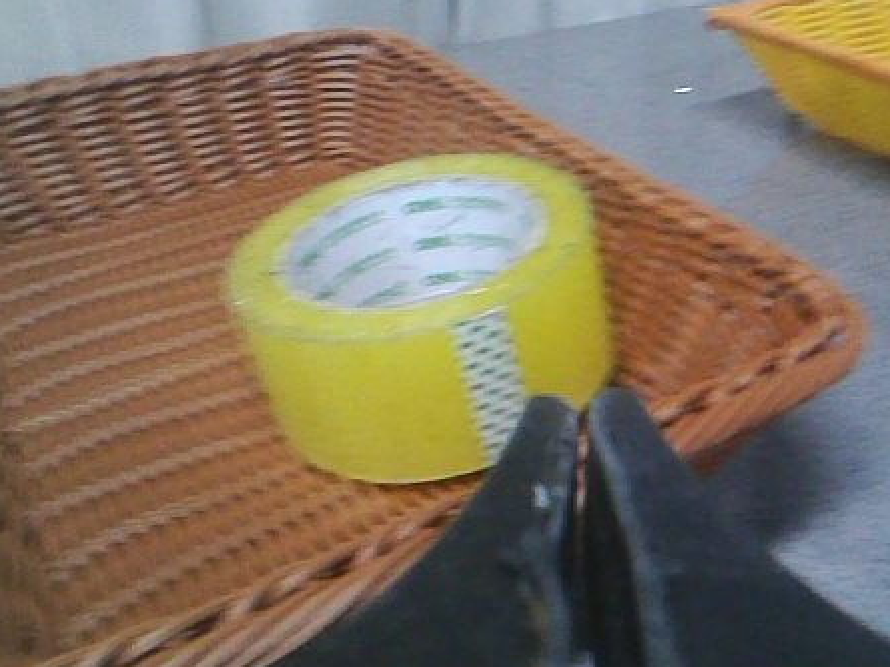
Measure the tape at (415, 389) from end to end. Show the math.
True size ≈ 10.2 cm
Opposite edges: (255, 362), (601, 275)
Size in pixels = √((601 - 255)² + (362 - 275)²) = 357 px
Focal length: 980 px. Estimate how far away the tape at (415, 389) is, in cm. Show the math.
Distance = focal length × true size / size in pixels = 980 × 10.2 / 357 = 28.0 cm
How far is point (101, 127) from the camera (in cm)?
43.6
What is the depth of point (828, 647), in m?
0.062
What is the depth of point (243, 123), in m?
0.467
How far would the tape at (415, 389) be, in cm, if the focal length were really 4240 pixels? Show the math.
Distance = focal length × true size / size in pixels = 4240 × 10.2 / 357 = 121.1 cm
